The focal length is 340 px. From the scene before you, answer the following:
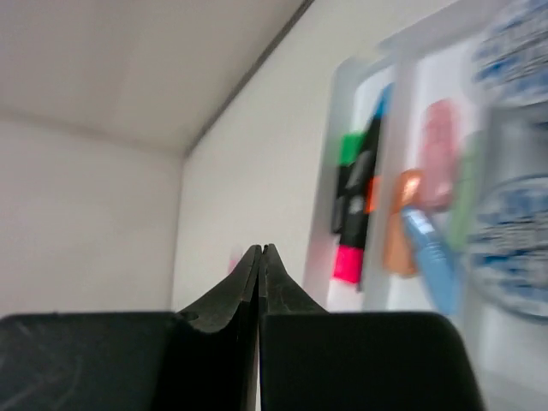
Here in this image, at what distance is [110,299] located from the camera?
79.8 centimetres

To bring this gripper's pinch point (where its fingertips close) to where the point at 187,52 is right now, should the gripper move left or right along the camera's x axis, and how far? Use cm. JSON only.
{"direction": "left", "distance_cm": 16.1}

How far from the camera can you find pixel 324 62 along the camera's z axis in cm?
44.0

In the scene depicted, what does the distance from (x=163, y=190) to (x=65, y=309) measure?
36.3cm

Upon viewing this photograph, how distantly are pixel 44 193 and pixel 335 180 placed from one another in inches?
29.06

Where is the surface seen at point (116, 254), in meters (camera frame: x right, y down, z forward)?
(-0.390, 0.115, 0.826)

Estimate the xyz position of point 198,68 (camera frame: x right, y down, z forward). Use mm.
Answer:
(-155, -279, 675)

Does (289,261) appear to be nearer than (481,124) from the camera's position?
No

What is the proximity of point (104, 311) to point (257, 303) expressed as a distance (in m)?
0.83

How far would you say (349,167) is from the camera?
326mm

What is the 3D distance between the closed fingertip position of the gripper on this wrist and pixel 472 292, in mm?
151

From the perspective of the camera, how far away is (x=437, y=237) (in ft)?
0.79

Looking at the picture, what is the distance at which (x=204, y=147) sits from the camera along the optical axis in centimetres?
85.6

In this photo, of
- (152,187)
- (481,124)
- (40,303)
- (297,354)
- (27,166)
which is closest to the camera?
(297,354)

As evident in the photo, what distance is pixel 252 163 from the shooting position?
0.59 metres

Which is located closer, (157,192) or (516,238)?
(516,238)

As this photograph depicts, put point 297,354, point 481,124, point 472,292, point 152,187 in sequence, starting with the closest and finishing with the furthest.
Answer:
point 297,354, point 472,292, point 481,124, point 152,187

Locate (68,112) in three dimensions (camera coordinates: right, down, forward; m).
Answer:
(-0.494, -0.228, 0.801)

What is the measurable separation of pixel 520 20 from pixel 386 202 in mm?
147

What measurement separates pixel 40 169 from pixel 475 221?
2.970 ft

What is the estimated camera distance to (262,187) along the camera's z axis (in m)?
0.54

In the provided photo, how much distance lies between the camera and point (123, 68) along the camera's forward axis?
0.67 m

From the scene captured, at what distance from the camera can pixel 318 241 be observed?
0.34 metres

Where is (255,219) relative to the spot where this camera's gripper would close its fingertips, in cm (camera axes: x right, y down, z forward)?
(-2.7, -0.1, 39.0)

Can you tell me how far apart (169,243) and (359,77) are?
2.286ft

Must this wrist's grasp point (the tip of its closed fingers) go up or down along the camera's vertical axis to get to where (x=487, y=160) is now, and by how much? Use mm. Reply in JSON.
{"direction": "up", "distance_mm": 51}

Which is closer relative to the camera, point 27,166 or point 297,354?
point 297,354
